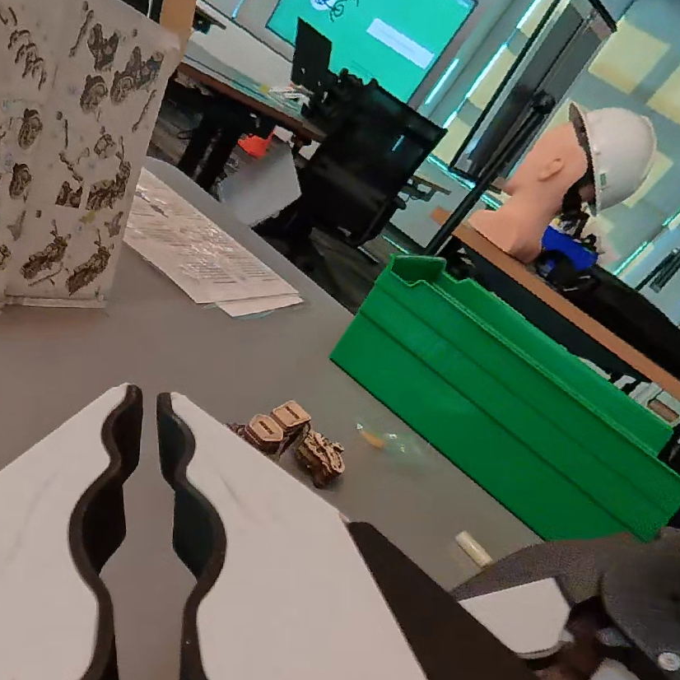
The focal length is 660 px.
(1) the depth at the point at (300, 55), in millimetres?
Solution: 3797 mm
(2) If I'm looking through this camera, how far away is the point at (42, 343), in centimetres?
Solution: 34.6 cm
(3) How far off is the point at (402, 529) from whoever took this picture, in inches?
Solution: 17.3 in
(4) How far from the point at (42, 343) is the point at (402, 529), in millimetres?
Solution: 254 mm
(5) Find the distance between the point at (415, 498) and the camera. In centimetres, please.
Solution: 49.4 cm
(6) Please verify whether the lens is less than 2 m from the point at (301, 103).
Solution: no
